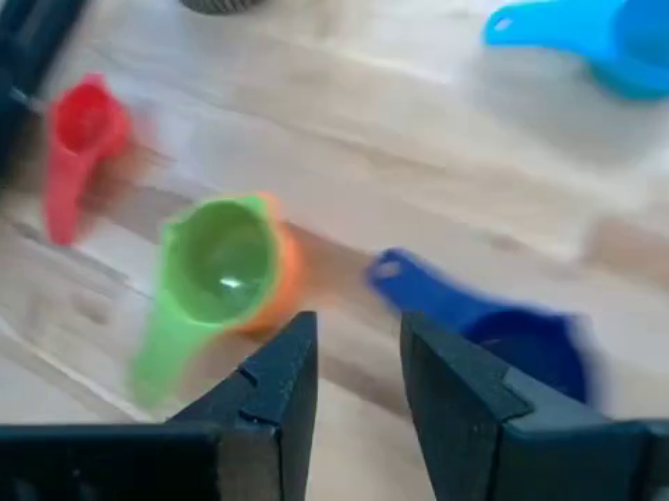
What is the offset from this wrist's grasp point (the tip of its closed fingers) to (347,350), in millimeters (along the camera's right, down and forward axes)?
(1, 47, 191)

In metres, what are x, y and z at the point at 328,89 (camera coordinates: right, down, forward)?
(-0.005, -0.123, 0.346)

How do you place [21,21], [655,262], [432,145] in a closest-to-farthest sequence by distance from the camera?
[655,262]
[432,145]
[21,21]

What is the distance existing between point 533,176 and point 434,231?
7.3 centimetres

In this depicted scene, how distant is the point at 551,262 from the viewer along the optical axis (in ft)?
0.936

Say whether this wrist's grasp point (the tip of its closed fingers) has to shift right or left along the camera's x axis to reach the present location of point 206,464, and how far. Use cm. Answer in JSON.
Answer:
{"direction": "left", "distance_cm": 1.7}

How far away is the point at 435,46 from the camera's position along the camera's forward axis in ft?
1.095

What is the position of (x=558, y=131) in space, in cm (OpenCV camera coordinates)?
(14.8, -7.9, 30.2)

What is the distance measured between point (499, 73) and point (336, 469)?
0.951ft

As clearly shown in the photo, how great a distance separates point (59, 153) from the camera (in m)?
0.355

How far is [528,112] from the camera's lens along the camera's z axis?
0.309 metres

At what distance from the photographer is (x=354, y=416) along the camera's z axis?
290 millimetres

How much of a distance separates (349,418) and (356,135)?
0.197m

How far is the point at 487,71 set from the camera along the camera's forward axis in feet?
1.054

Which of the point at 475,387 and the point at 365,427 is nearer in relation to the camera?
the point at 475,387

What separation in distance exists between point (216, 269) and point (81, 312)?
12.8 cm

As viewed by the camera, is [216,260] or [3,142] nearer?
[216,260]

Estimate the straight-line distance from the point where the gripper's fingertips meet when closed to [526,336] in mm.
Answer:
178

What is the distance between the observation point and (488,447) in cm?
6.3

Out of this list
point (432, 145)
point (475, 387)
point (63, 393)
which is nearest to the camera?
point (475, 387)

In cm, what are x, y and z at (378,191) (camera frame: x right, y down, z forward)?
(3.1, -4.2, 32.0)

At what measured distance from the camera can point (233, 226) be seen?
0.986ft

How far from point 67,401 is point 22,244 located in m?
0.143

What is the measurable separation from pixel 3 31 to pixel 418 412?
515mm

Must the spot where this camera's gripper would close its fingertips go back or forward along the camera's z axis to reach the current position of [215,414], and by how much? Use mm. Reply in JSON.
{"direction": "back", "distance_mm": 50}

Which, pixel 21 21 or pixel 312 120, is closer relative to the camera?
pixel 312 120

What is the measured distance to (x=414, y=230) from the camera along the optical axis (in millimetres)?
308
